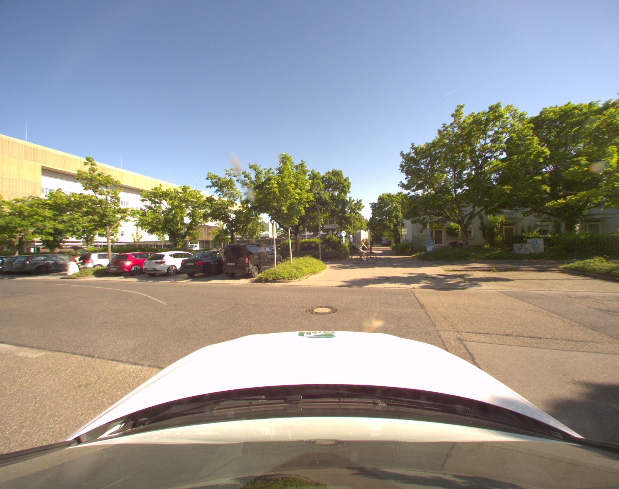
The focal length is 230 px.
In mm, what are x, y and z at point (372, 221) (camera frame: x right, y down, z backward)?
(12936, -4772, -51296)

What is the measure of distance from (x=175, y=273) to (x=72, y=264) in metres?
8.31

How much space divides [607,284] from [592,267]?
2386 mm

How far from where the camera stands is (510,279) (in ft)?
30.5

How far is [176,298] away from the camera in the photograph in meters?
7.65

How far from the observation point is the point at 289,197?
11.2m

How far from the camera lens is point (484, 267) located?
12367 mm

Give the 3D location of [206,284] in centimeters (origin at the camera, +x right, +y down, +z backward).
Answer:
(-499, 190, -1073)

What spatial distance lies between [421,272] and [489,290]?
4.05 metres

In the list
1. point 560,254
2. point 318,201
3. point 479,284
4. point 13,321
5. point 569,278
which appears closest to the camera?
point 13,321

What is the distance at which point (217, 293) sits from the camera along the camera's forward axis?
27.5ft

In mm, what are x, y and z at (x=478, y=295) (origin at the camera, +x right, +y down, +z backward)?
(4758, 1483, -6694)

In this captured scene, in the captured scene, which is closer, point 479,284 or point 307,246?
point 479,284

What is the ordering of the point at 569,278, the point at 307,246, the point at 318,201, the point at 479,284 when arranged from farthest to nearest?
the point at 307,246 > the point at 318,201 > the point at 569,278 > the point at 479,284

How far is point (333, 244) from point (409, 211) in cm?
751

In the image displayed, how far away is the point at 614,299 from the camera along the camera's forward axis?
6.03 m

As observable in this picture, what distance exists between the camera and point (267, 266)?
13180mm

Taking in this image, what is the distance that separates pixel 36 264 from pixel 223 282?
58.3ft

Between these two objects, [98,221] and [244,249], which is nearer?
[244,249]

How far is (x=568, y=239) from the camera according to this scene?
49.7ft

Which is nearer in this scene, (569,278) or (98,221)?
(569,278)

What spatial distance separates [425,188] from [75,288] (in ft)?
72.4

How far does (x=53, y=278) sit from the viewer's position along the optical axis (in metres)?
15.3
